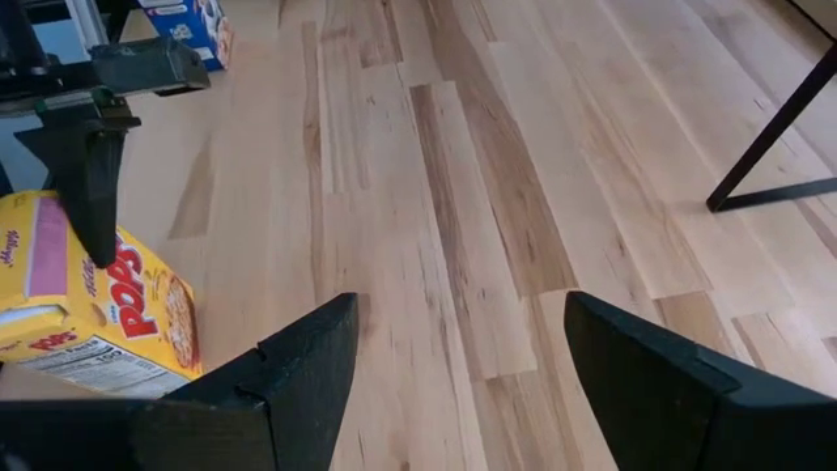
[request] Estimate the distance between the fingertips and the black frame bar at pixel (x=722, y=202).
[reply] I estimate 29.2 cm.
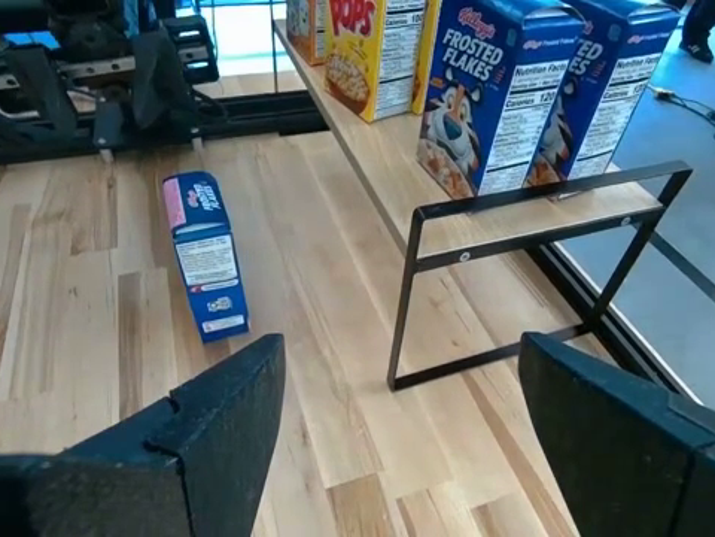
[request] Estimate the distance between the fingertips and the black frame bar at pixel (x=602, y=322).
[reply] I estimate 39.1 cm.
